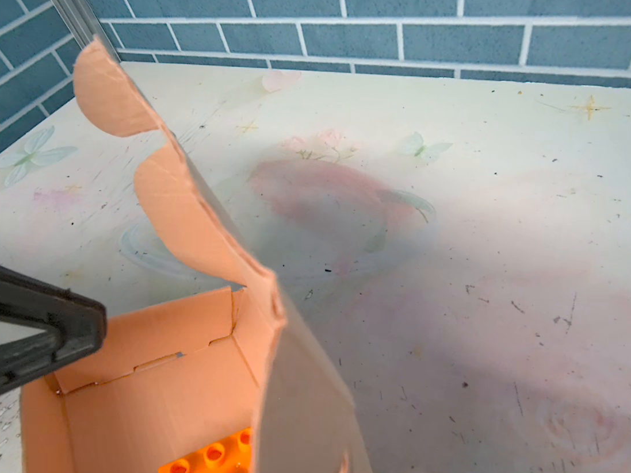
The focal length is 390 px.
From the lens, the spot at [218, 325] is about 24.8 cm away.
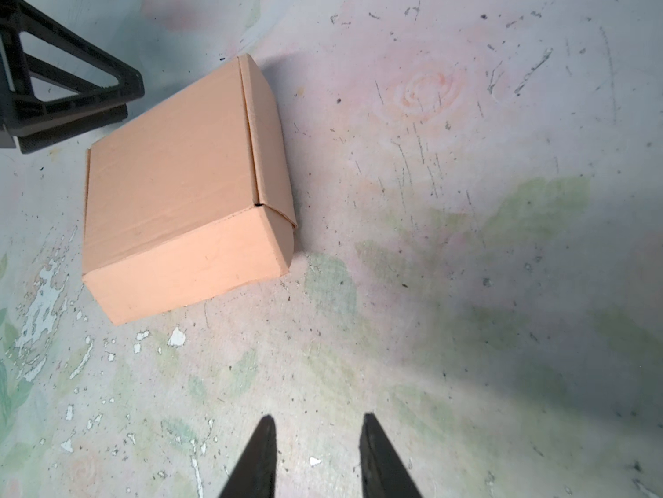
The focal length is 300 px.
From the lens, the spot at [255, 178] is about 16.6 cm away.
